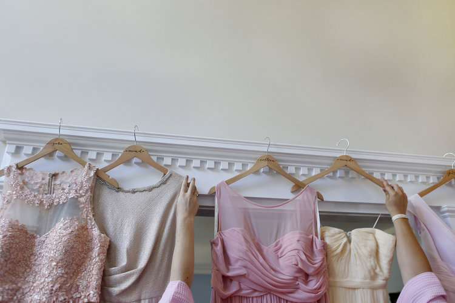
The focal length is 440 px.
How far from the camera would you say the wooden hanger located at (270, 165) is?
Roughly 175.2 cm from the viewpoint.
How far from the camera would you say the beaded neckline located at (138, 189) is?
Roughly 159.5 cm from the viewpoint.
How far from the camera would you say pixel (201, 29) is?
Roughly 206.4 cm from the viewpoint.
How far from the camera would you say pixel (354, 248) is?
Roughly 164.7 cm from the viewpoint.
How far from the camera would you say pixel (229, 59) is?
Roughly 204.3 cm from the viewpoint.
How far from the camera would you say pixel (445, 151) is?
Roughly 214.2 cm from the viewpoint.
